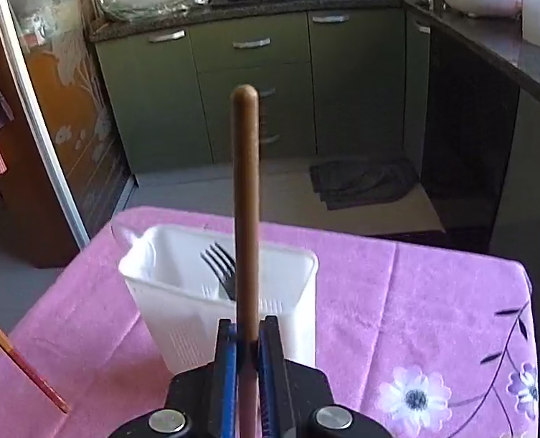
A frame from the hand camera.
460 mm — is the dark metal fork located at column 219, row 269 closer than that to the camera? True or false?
true
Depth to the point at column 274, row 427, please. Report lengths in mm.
Somewhere near 78 mm.
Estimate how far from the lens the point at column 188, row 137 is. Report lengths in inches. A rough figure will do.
Roughly 76 in from the viewpoint.
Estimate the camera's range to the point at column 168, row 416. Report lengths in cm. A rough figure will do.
I'd estimate 8 cm.
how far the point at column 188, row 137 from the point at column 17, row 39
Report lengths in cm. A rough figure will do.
Somewhere around 92 cm.
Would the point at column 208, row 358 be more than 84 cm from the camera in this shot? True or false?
false
